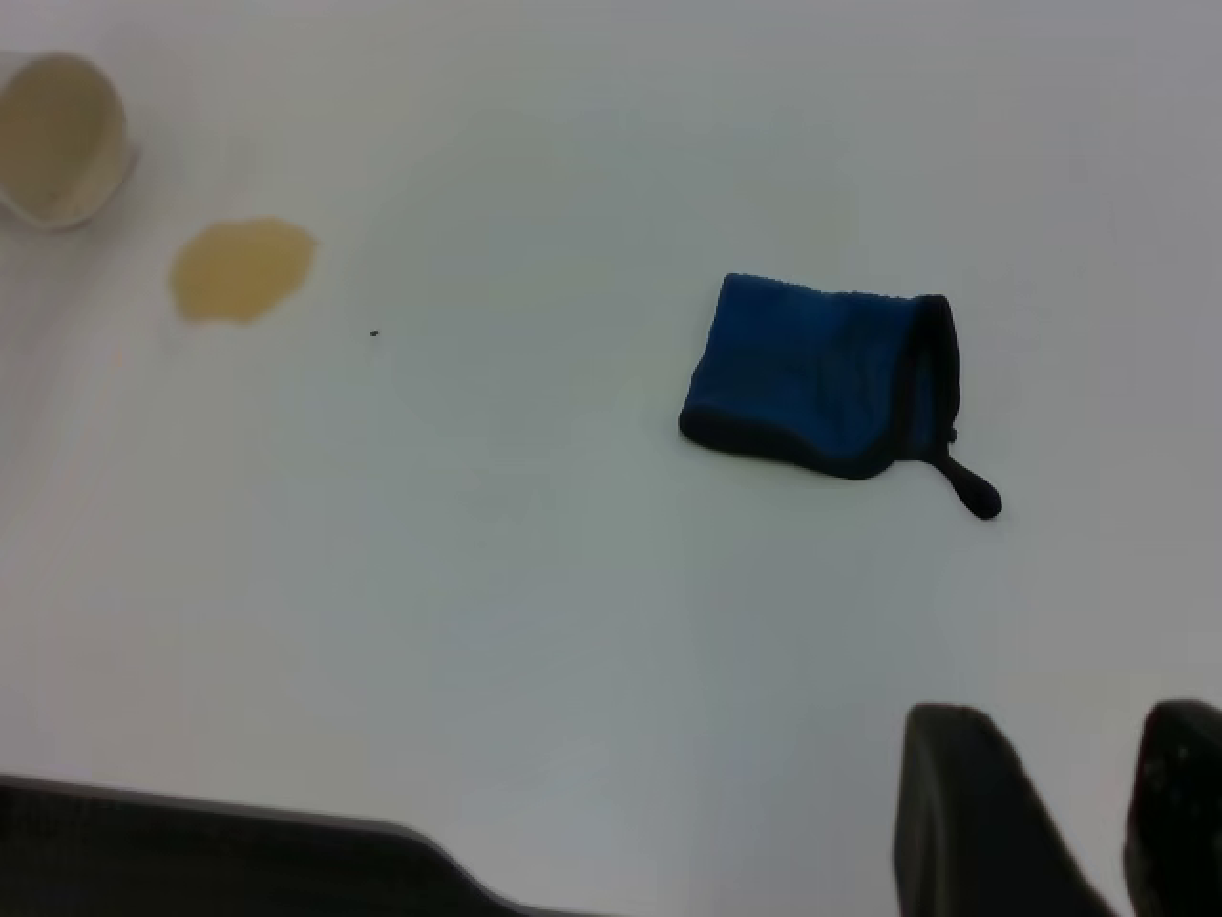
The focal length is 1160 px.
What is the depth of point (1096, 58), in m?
0.712
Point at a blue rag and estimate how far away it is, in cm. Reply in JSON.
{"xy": [833, 383], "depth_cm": 57.2}
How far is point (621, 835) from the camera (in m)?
0.464
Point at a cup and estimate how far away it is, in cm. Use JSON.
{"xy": [65, 148], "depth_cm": 64.7}
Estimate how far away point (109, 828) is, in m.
0.465
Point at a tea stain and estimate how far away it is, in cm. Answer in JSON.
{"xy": [231, 276], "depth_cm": 62.0}
